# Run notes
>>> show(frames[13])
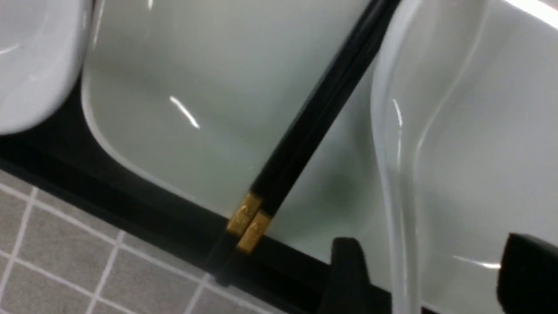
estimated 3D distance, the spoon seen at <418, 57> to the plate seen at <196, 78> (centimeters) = 8.7
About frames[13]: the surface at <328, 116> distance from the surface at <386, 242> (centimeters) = 6.8
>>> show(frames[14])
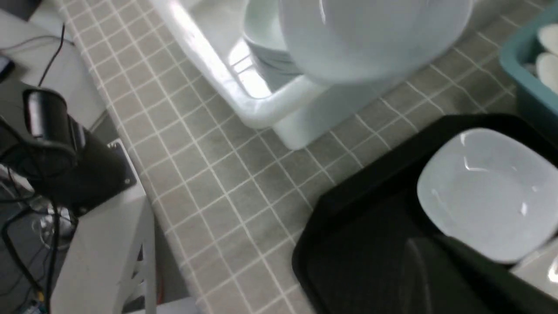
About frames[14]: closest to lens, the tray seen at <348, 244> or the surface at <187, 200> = tray seen at <348, 244>
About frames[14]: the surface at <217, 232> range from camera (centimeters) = 47.8
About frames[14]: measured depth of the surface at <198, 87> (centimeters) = 58.5
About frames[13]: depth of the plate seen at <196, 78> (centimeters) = 16.1
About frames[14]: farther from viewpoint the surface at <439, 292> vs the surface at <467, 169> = surface at <467, 169>
